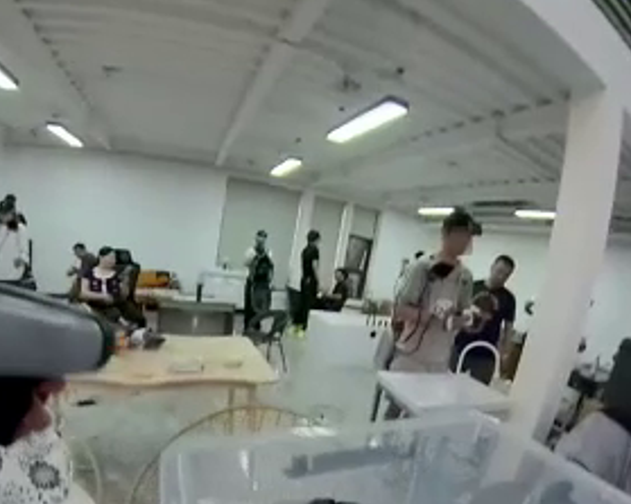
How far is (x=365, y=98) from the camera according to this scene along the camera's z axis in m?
3.145

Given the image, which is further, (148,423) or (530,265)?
(530,265)

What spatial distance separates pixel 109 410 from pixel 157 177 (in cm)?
412.7

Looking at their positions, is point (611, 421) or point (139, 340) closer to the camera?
point (611, 421)

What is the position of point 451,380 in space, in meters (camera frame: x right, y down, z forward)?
(0.849, 0.776, 1.909)

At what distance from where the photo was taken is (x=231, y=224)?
564.3cm

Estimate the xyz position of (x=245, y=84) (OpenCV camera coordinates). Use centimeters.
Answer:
(-65.7, -159.5, 319.7)

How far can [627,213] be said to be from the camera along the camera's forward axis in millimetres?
3614

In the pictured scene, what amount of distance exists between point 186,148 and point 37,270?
315.0 centimetres

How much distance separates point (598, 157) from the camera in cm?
157.6

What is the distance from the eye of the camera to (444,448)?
37.7 cm

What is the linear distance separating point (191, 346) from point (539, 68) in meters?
2.894

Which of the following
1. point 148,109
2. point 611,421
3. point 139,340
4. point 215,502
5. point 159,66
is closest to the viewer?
point 215,502

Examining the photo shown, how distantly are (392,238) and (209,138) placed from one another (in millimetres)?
3182

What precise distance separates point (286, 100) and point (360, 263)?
9.523 ft

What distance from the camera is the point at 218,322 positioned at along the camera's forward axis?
3.531 m

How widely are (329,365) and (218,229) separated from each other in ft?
9.657

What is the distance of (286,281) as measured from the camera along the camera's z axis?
5883 millimetres

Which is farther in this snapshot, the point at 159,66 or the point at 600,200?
the point at 159,66

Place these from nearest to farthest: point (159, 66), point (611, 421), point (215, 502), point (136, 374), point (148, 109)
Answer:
point (215, 502) < point (611, 421) < point (136, 374) < point (159, 66) < point (148, 109)

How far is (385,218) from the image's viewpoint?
5.535 metres

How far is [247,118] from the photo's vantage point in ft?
11.812

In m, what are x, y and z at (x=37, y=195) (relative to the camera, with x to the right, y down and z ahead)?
(-4.469, -1.119, 4.841)
